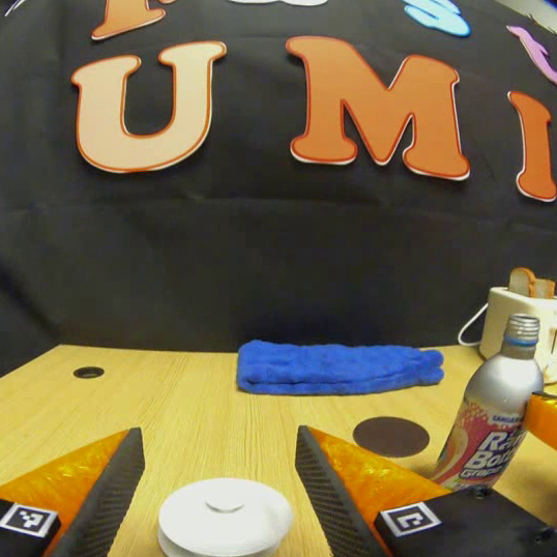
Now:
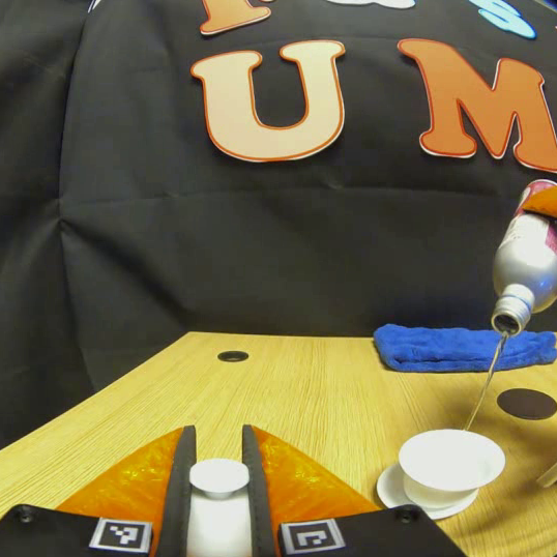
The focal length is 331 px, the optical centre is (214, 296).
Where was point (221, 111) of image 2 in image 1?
[91, 119]
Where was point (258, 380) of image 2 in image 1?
[101, 399]
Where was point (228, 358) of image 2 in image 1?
[83, 374]
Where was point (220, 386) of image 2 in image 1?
[62, 404]
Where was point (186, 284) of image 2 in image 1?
[51, 297]
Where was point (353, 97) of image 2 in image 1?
[225, 102]
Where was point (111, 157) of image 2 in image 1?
out of view
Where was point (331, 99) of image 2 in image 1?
[200, 105]
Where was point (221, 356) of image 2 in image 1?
[76, 372]
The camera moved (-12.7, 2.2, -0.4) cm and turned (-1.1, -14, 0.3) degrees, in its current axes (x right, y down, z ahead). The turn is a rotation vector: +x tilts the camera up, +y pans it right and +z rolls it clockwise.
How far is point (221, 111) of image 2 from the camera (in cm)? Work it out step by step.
Same point in image 1: (91, 119)
Lens distortion: too large to triangulate
Estimated depth ≈ 58.2 cm
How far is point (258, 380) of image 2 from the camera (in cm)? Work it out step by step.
Same point in image 1: (101, 399)
Lens distortion: too large to triangulate
Estimated depth ≈ 49.7 cm
